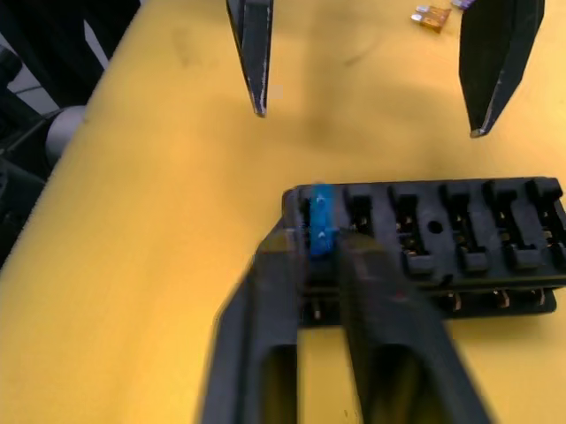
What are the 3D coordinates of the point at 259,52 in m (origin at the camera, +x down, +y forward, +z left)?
(-0.051, 0.112, 0.007)

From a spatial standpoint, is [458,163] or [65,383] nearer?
[65,383]

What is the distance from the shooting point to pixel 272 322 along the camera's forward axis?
0.204ft

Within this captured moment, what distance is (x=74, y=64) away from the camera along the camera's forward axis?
0.847 m

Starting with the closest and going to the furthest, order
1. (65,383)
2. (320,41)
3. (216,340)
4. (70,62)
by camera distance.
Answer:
1. (216,340)
2. (65,383)
3. (320,41)
4. (70,62)

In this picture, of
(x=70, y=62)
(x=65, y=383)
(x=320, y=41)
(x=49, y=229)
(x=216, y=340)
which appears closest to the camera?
(x=216, y=340)

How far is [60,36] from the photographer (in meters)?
0.774

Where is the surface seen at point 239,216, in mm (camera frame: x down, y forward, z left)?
(3, 133, 16)

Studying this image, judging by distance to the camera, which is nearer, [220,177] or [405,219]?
[405,219]

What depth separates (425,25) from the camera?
191 mm

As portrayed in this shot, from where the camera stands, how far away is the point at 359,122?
159 millimetres

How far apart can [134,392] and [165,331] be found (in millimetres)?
19

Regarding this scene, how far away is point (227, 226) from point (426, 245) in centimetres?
7.0

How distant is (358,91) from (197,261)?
110 millimetres

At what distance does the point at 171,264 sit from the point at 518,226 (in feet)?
0.382

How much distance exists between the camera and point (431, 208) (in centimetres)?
11.0

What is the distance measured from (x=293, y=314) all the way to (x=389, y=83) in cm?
14.5

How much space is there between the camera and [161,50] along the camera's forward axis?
0.173m

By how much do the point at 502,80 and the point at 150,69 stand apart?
0.149m

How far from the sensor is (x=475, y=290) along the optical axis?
0.104 m

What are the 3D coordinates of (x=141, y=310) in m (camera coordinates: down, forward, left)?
(0.035, 0.116, 0.047)

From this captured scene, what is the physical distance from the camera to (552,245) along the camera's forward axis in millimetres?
106
